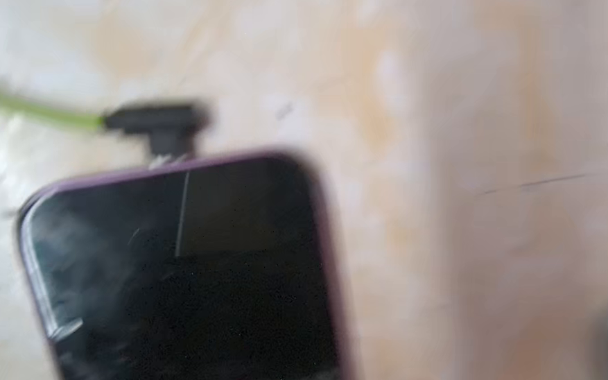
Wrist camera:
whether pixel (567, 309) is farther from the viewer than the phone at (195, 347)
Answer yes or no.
yes
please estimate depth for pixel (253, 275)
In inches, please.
5.2 in, roughly.
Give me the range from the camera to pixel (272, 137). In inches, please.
5.2 in, roughly.
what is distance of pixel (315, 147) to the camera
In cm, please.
Estimated at 13.5 cm.
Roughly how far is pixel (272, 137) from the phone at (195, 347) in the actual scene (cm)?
About 5.8 cm, straight-line.
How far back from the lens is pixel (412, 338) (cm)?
About 14.6 cm from the camera.
